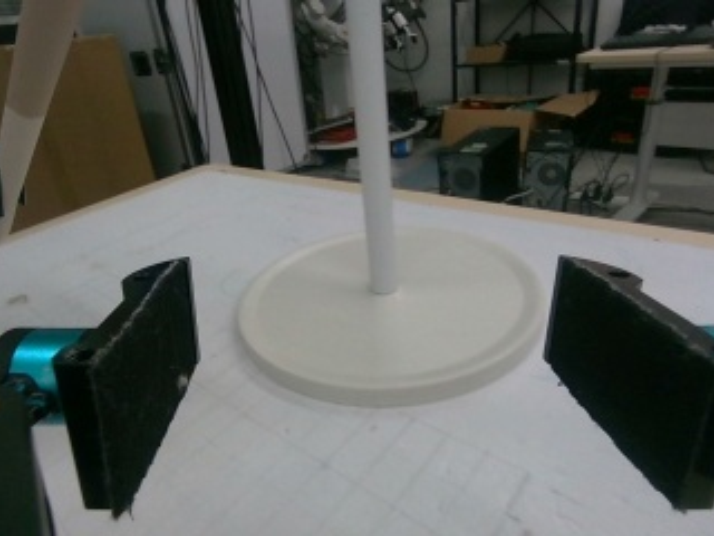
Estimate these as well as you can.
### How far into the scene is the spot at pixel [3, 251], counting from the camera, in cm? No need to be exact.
roughly 52 cm

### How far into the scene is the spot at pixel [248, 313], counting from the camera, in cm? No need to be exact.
roughly 33 cm

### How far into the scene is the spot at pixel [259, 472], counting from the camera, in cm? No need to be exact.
roughly 23 cm

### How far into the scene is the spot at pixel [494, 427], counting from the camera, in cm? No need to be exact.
roughly 24 cm

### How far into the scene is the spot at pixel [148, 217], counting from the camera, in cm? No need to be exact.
roughly 57 cm

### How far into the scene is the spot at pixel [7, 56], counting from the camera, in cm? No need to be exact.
roughly 154 cm

